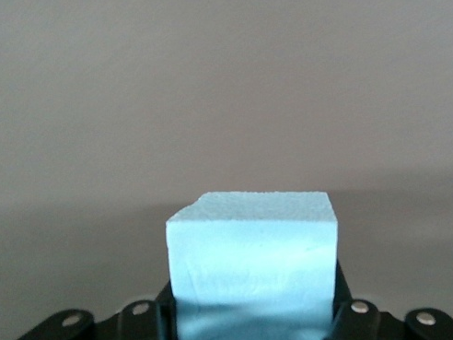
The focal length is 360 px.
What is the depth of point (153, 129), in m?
0.24
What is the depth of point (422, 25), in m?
0.24
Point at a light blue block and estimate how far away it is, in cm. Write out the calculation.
Position in the image: (252, 254)
Endpoints: (171, 282), (334, 282)
Size in the image = 334 − 171 = 163 px
True size ≈ 5.3 cm
Depth = focal length × true size ÷ size in the image = 360 × 5.3 ÷ 163 = 11.7 cm
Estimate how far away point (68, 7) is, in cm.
23.1
